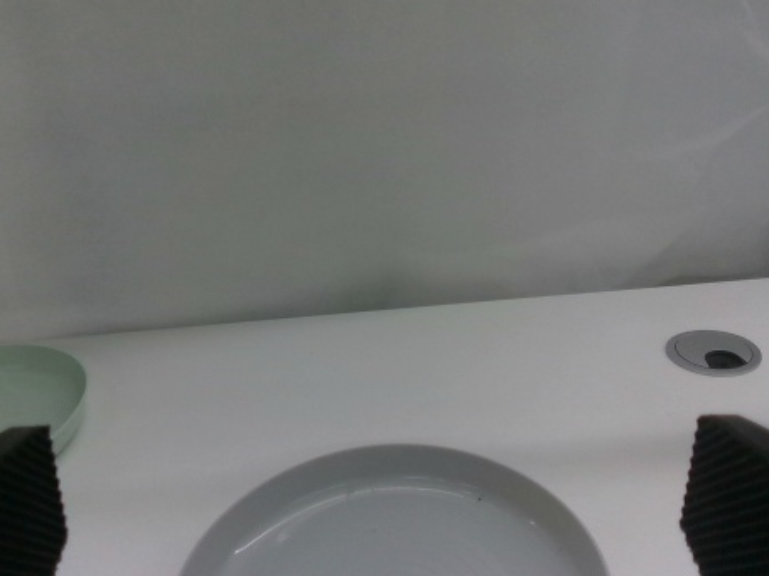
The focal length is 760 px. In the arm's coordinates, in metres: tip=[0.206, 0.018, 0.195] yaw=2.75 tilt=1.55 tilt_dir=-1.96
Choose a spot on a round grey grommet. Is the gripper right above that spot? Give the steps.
Round grey grommet: pixel (714, 352)
Going straight down, the gripper lands: below the picture
Gap right in the picture ≈ 0.216 m
Gap up in the picture ≈ 0.351 m
Picture right, in the arm's axes = (cos(yaw), sin(yaw)) = (cos(2.75), sin(2.75)) = (-0.924, 0.382)
Picture up, in the arm's axes = (-sin(yaw), cos(yaw)) = (-0.382, -0.924)
Move = gap right × picture right + gap up × picture up = 0.216 × (-0.924, 0.382) + 0.351 × (-0.382, -0.924) = (-0.334, -0.242) m
New position = tip + move = (0.206, 0.018) + (-0.334, -0.242) = (-0.128, -0.224) m
Length of the move = √((-0.334)² + (-0.242)²) = 0.412 m
Lined up (within 0.02 m)? 0.412 ≥ 0.02, so no
